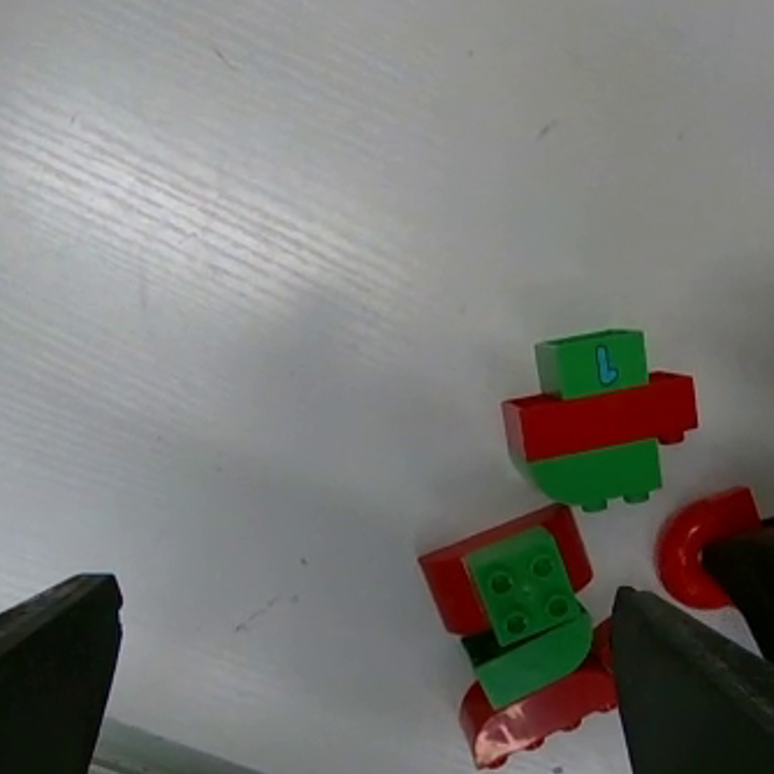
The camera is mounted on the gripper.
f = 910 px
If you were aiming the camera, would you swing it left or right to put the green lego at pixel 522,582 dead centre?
right
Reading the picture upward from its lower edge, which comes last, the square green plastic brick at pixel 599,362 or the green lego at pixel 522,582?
the square green plastic brick
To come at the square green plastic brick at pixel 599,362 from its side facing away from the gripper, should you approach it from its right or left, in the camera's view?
right
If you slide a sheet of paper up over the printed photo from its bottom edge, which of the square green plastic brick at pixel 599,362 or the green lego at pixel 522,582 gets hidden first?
the green lego
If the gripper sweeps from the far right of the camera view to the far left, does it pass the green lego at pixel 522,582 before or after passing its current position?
before
